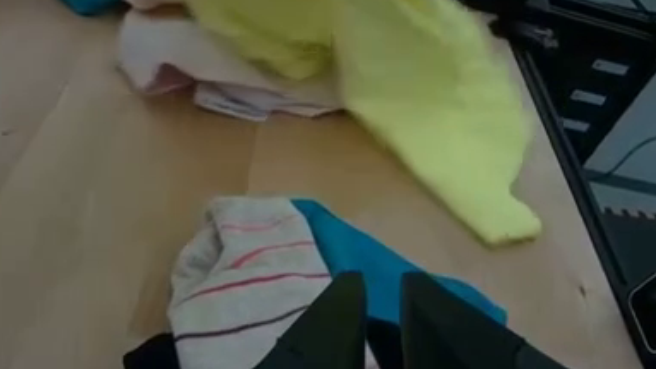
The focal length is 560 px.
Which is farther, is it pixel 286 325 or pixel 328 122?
pixel 328 122

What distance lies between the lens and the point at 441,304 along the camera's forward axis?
0.088m

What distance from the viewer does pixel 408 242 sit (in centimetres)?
34.7

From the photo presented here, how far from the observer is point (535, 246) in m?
0.374

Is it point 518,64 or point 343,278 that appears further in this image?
point 518,64

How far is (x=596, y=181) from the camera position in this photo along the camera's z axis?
6.688ft

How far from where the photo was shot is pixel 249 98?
1.326 feet

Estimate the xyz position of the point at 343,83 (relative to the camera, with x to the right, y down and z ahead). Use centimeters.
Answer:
(1.1, -7.3, 40.8)

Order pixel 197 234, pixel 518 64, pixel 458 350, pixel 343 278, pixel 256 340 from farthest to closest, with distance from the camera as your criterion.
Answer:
pixel 518 64 > pixel 197 234 > pixel 256 340 > pixel 343 278 > pixel 458 350

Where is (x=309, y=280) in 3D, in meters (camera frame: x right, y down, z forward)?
(-0.009, 0.045, 0.258)

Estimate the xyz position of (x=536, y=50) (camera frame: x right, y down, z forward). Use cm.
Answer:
(23.7, -15.1, 62.8)

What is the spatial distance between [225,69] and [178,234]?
143 millimetres

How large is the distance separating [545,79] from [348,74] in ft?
1.294

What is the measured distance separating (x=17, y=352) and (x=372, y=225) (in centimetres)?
20.2

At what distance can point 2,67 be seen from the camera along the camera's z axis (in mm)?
365

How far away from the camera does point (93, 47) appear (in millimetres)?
406

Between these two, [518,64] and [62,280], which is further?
[518,64]

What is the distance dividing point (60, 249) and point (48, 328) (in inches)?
1.80

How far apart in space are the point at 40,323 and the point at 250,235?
10.3 cm

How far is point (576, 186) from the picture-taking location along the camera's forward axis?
43.8cm

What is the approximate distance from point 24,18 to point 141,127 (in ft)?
0.467

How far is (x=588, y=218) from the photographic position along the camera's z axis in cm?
41.1

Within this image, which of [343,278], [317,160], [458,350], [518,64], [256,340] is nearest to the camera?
[458,350]
